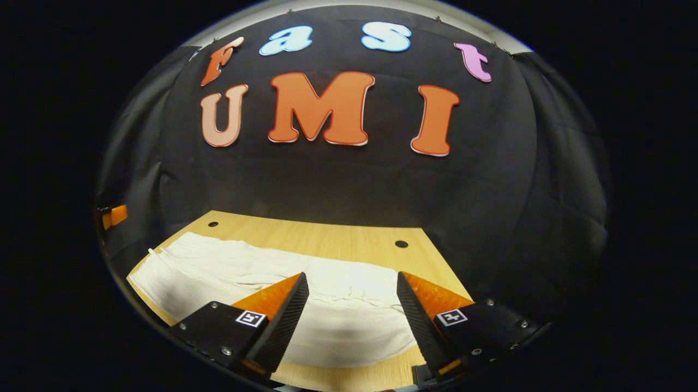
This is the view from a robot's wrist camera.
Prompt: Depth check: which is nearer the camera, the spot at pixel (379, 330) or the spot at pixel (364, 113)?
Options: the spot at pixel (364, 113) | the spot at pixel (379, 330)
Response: the spot at pixel (379, 330)

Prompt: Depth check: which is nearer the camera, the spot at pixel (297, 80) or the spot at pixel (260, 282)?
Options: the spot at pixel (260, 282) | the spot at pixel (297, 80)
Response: the spot at pixel (260, 282)

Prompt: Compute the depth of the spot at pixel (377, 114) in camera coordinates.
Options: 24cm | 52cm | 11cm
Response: 52cm

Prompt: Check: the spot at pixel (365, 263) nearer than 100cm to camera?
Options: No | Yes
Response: Yes

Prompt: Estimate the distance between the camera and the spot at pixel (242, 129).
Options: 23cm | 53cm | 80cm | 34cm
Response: 53cm

